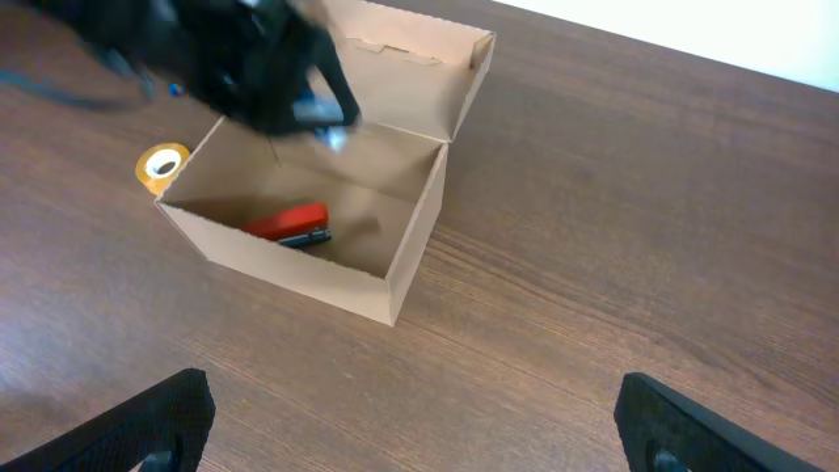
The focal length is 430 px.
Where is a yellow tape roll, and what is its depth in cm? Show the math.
Position in the image: (161, 163)
Endpoints: (144, 184), (177, 144)
Span in the image = √((177 - 144)² + (184 - 144)²) = 52 px
Actual span ≈ 5.4 cm
Depth = focal length × actual span / span in the image = 430 × 5.4 / 52 = 44.7 cm
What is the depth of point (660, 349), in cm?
36.9
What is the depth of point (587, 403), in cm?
34.7
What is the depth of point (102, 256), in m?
0.408
